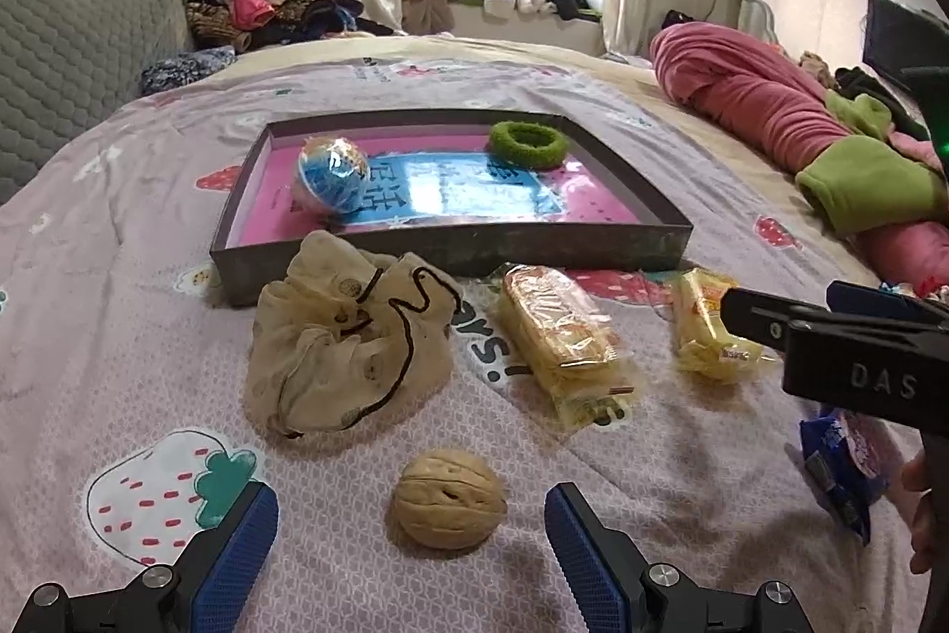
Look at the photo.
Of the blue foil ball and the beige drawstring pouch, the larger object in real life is the beige drawstring pouch.
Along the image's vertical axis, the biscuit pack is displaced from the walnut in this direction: up.
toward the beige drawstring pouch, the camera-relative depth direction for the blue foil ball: closer
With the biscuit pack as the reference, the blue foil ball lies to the left in the picture.
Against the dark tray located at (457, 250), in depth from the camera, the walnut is closer.
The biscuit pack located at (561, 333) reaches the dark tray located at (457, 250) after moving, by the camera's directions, 36 mm left, 51 mm up and 60 mm forward.
